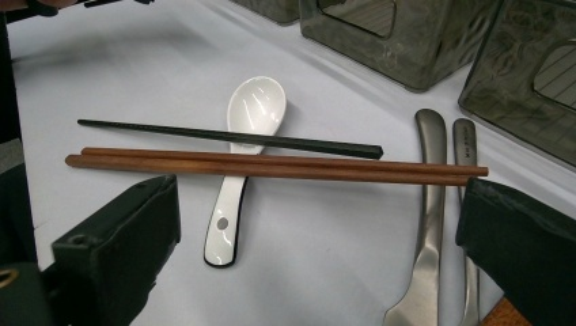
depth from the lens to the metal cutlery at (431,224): 14.7 centimeters
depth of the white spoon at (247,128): 20.0 centimeters
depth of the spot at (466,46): 21.9 centimeters
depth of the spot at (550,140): 16.5 centimeters
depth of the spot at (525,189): 15.9 centimeters
